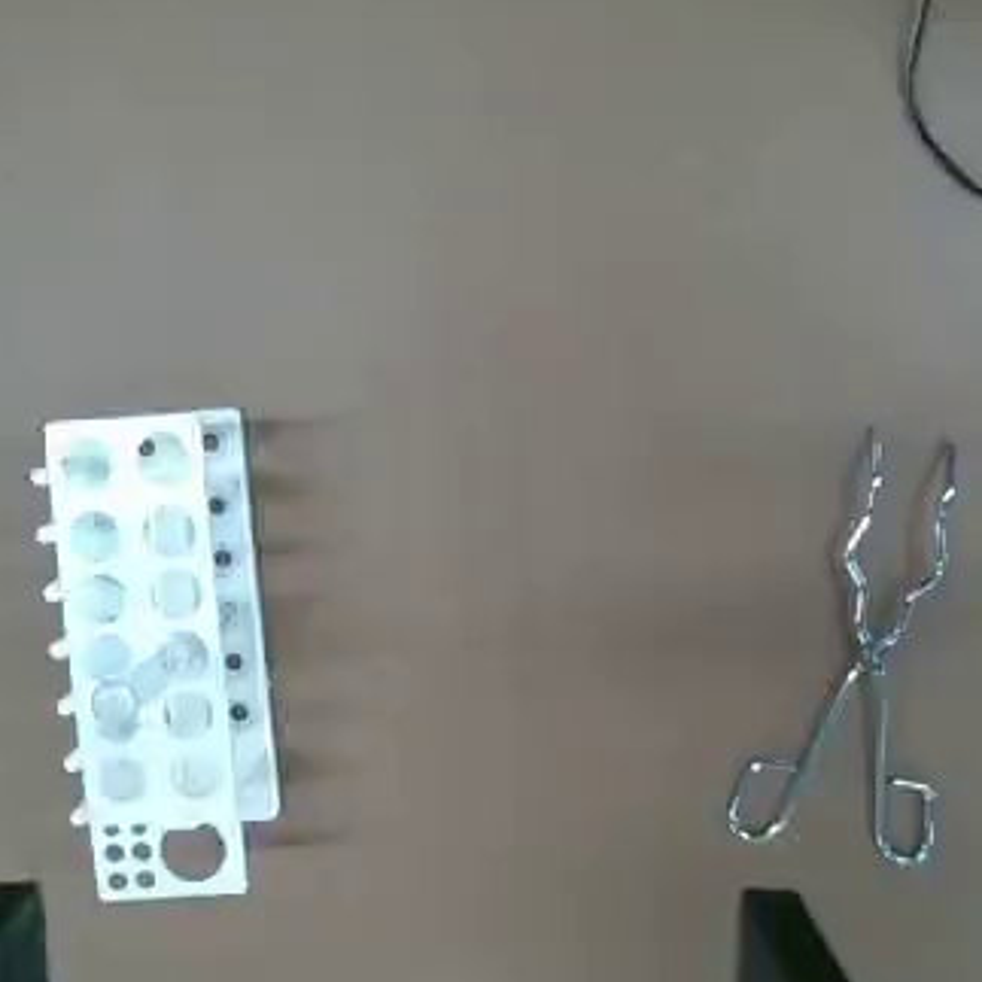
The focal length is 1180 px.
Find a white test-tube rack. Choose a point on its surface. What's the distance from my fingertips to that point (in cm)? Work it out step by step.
Where the fingertips would meet: pixel (401, 904), depth ≈ 15.6 cm
White test-tube rack: pixel (159, 658), depth ≈ 53.1 cm
Ahead = object depth - fingertip depth = 53.1 - 15.6 = 37.5 cm
Right of the fingertips ≈ -12.9 cm
Down from the fingertips ≈ 1.1 cm
Distance = √(ahead² + right² + down²) = √(37.5² + (-12.9)² + 1.1²) = 39.7 cm
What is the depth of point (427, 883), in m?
0.64
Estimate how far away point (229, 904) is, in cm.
64.8
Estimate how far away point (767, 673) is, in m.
0.63
